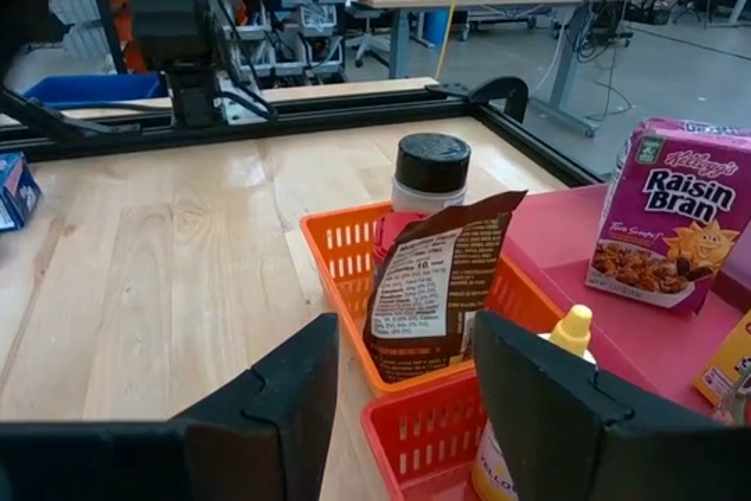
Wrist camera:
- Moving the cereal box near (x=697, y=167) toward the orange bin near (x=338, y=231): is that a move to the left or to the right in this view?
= left
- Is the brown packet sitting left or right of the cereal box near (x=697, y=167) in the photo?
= left
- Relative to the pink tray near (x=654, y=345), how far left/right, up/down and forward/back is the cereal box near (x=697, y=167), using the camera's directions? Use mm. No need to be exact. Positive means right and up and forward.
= 6, 112, -31
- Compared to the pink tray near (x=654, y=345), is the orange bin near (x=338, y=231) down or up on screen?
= up
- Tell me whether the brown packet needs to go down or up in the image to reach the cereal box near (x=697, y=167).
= up
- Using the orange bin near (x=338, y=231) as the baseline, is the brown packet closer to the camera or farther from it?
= closer
